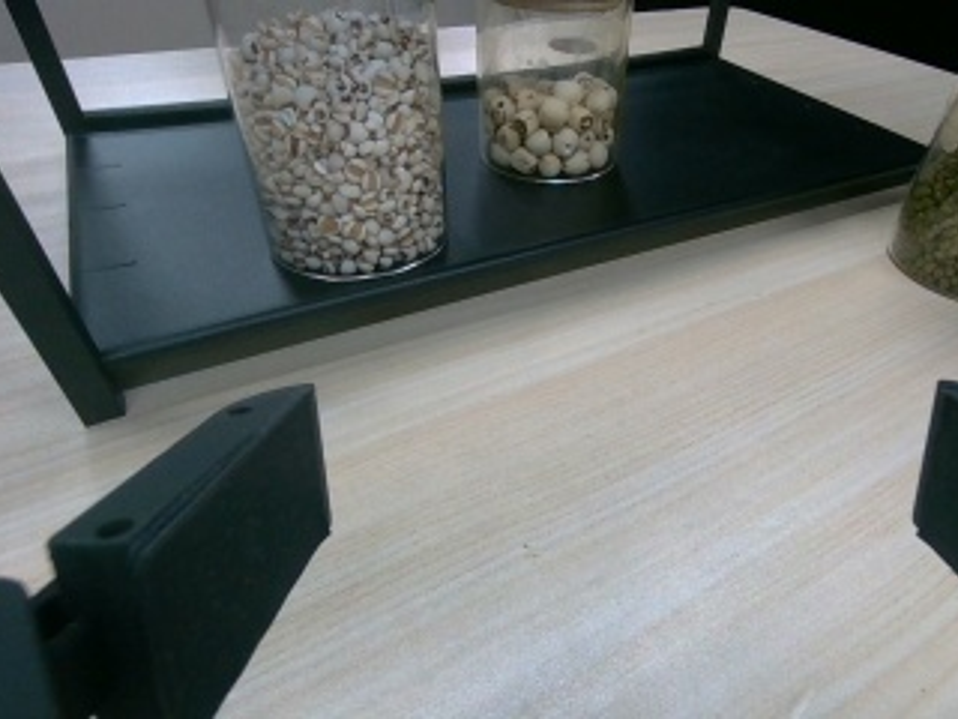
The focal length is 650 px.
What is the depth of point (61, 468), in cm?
17.4
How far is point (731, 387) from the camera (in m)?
0.219
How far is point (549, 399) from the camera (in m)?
0.208
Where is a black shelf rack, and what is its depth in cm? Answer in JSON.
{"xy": [743, 154], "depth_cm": 36.1}
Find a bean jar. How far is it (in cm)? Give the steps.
Pixel: (552, 43)
Endpoints: (480, 91), (624, 91)
Apparent span = 624 - 480 = 144 px
True span: about 6.8 cm
Depth = focal length * true span / apparent span = 650 * 6.8 / 144 = 30.7 cm
